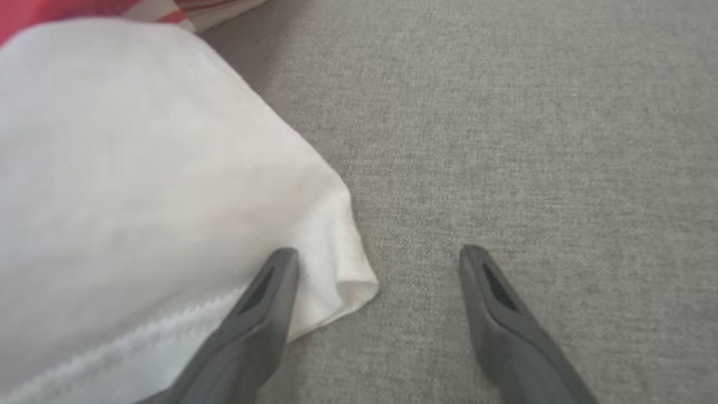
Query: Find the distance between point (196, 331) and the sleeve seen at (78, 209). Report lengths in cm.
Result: 3.6 centimeters
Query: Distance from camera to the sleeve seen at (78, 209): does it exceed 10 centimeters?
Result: no
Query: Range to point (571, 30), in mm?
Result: 154 millimeters
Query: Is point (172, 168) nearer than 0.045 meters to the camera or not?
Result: no
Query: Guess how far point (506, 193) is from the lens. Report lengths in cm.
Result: 11.1 centimeters
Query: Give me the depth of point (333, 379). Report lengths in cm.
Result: 8.9 centimeters
